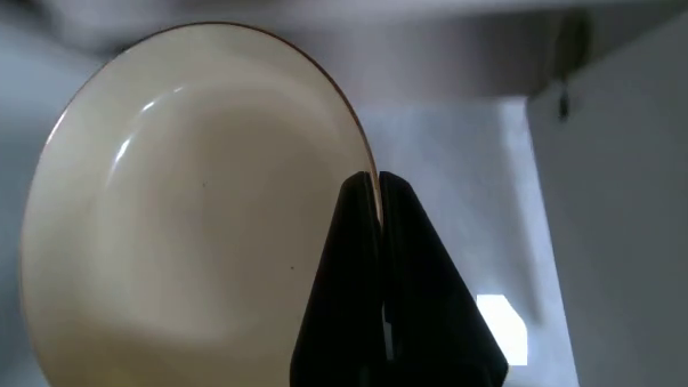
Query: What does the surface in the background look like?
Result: A smooth, greyish, slightly shiny surface
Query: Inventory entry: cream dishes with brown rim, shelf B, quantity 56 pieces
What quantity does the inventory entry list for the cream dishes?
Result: The entry lists 56 pieces.
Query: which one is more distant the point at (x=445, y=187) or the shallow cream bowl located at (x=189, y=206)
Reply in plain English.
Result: Out of the point at (x=445, y=187) and the shallow cream bowl located at (x=189, y=206), the one further from the camera is the point at (x=445, y=187).
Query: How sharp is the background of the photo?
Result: The background is blurry and out of focus.
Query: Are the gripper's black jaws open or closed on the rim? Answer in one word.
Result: Closed
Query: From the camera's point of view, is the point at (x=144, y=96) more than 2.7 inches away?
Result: Yes.
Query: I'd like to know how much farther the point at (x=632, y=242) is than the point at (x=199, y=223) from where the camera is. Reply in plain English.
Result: From the viewpoint, the point at (x=632, y=242) is farther than the point at (x=199, y=223) by approximately 5.0 inches.
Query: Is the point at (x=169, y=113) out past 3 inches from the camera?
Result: Yes.
